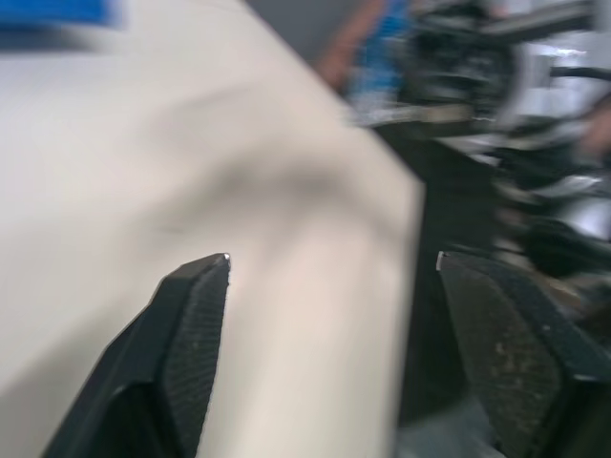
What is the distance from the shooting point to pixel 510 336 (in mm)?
68

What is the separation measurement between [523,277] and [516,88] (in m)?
0.17

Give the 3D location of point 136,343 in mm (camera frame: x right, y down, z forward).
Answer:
(-28, 19, 62)

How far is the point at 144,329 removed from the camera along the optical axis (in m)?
0.06

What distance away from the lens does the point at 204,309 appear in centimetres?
7.8

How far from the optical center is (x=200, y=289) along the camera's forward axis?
77 millimetres

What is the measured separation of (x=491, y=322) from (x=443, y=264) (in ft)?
0.10

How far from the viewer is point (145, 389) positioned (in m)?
0.06

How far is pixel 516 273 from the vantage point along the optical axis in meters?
0.08

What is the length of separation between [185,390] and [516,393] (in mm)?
59

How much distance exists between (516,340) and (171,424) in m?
0.06

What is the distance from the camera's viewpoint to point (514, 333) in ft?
0.22

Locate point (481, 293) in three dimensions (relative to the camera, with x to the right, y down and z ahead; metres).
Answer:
(0.036, 0.013, 0.078)

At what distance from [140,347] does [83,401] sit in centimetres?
1.1

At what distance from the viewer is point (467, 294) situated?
0.09m

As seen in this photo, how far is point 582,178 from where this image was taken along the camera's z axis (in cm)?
29.9

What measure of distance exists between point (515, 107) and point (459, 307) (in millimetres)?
166

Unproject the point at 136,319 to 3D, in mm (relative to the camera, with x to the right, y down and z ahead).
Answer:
(-31, 16, 69)
